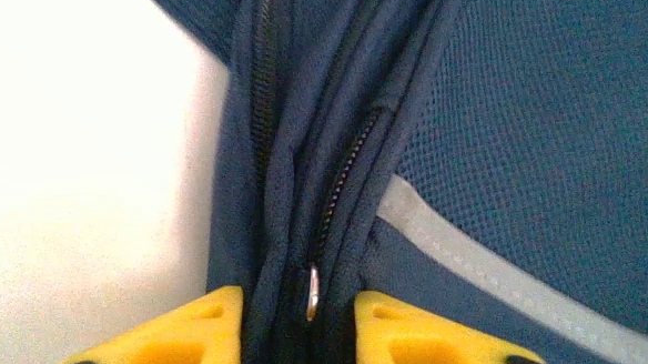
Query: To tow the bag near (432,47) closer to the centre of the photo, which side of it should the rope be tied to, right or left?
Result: left
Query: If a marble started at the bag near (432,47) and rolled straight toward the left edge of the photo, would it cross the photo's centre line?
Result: yes
